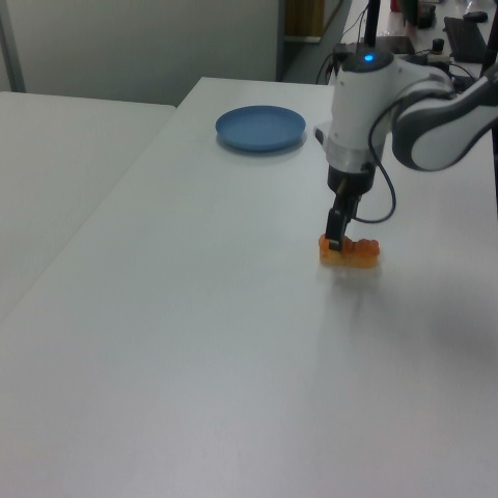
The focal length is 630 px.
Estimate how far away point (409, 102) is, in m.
0.895
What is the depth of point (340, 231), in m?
1.061
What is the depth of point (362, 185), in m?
1.033
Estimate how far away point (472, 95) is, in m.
0.825
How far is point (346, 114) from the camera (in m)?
0.943
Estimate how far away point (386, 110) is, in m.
0.938
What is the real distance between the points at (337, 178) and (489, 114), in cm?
25.8
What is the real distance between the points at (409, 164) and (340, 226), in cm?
18.8
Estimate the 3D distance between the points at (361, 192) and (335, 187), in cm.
4.2
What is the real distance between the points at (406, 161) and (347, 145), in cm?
10.8
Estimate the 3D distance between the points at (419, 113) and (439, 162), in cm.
7.3
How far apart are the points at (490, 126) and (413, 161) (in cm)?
10.4
